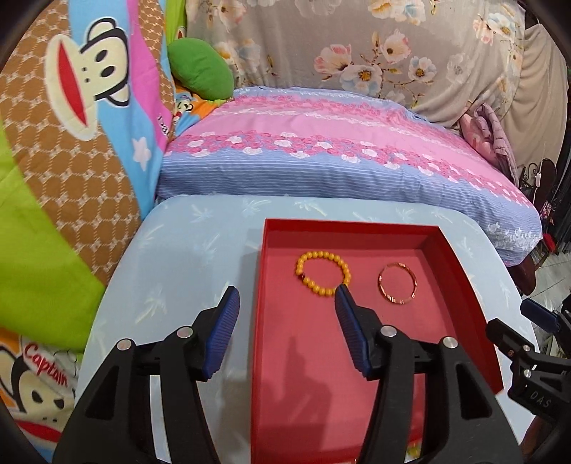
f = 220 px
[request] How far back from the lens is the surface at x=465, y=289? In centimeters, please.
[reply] 18.9
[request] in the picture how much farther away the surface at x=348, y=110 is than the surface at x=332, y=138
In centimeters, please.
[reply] 26.8
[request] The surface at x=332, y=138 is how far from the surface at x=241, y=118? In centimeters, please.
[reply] 27.4
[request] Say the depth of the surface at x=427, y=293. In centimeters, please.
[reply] 23.3
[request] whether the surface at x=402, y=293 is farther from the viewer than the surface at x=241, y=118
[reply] nope
